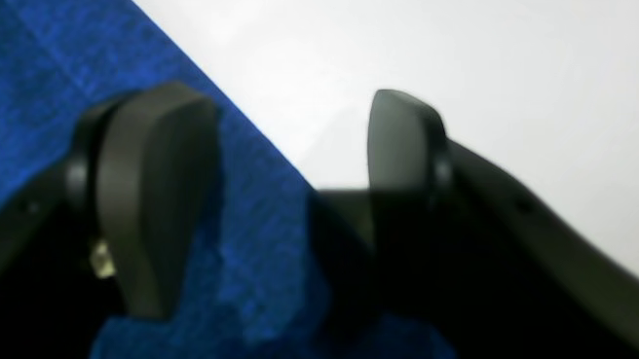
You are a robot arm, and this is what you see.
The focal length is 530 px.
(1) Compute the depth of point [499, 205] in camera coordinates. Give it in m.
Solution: approximately 0.079m
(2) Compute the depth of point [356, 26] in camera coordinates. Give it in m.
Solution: approximately 0.139m
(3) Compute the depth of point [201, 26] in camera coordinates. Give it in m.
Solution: approximately 0.139m
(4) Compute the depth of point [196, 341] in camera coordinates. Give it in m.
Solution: approximately 0.130m
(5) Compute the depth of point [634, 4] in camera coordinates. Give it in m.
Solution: approximately 0.139m
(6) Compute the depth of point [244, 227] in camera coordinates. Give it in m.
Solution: approximately 0.136m
